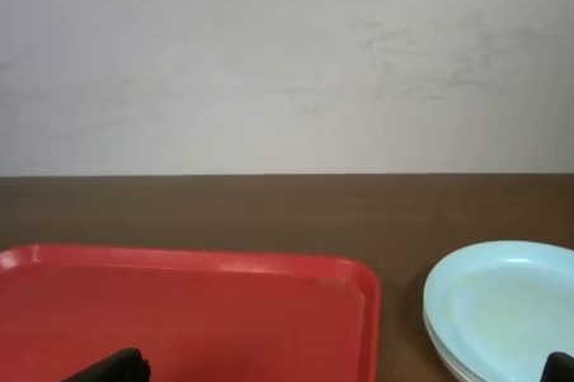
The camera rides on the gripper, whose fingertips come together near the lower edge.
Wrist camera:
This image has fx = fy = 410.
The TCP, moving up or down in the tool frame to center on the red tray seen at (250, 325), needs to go 154 millimeters down.
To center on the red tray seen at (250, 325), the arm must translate left.
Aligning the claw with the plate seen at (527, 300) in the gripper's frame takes 159 millimeters right and 139 millimeters down.
